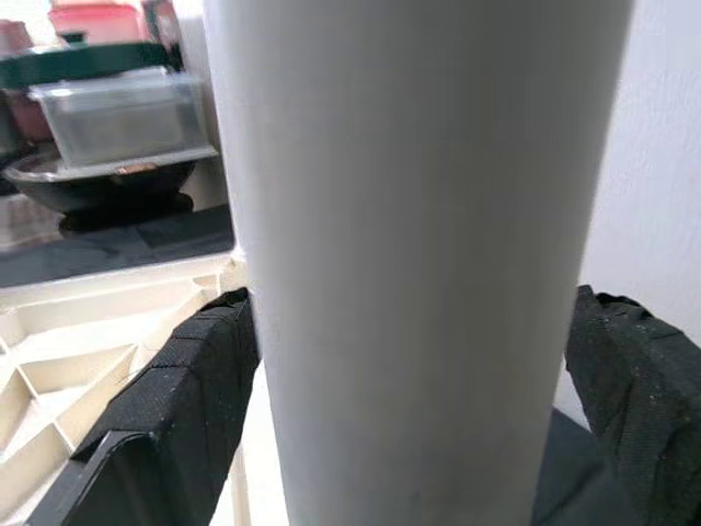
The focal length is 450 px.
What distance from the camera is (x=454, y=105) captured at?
0.124 feet

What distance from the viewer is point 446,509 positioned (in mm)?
64

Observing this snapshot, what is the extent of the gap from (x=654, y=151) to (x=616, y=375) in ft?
0.698

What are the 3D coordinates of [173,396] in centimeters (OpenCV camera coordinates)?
(-2.5, 1.9, 6.1)

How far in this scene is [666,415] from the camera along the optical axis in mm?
60

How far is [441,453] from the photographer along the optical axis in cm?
5.8

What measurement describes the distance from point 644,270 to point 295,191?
27.1cm

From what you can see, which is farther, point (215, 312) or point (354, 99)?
point (215, 312)

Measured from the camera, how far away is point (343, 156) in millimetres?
41

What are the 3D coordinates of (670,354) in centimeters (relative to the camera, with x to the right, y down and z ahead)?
(4.7, 1.4, 6.6)

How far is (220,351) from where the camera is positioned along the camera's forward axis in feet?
0.269

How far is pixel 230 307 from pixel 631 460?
3.50 inches

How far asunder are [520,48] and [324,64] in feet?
0.054

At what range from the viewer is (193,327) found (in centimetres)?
9.1

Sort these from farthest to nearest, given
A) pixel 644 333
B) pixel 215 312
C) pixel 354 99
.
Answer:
pixel 215 312, pixel 644 333, pixel 354 99

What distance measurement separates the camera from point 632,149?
0.792ft

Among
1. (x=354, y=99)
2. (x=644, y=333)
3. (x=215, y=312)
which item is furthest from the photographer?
(x=215, y=312)

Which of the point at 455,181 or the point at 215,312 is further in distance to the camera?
the point at 215,312

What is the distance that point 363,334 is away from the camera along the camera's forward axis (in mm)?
49

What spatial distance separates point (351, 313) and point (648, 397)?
48 mm

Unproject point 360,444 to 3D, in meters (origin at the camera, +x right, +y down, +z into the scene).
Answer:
(0.001, 0.025, 0.058)

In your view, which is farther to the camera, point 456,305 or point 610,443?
point 610,443

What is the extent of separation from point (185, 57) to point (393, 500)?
825 millimetres
